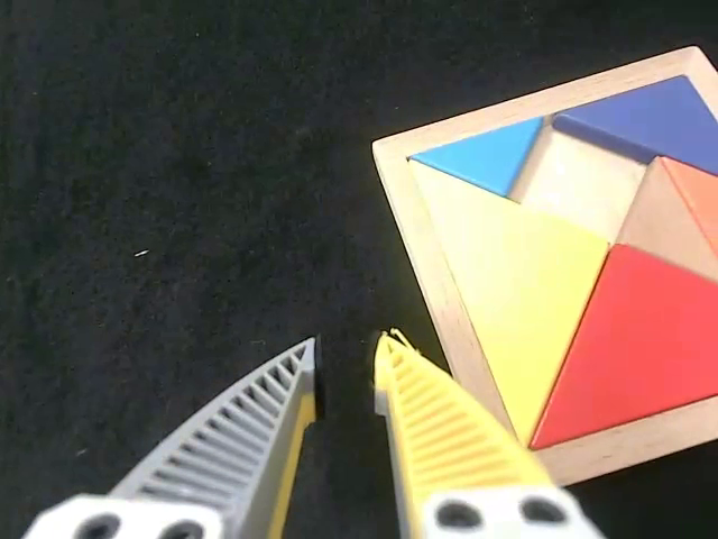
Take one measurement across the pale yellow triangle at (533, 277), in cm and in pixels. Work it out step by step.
Actual size ~ 4.7 cm
Endpoints: (465, 304), (607, 248)
Size in pixels = sqrt((607 - 465)**2 + (304 - 248)**2) = 153 px
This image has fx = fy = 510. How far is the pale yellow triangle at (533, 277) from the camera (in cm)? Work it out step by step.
Depth = focal length * actual size / size in pixels = 510 * 4.7 / 153 = 15.7 cm
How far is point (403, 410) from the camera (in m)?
0.103
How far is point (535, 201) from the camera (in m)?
0.168
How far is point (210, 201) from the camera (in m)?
0.183
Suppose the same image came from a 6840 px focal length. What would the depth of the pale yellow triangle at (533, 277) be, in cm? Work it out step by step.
Depth = focal length * actual size / size in pixels = 6840 * 4.7 / 153 = 210.1 cm
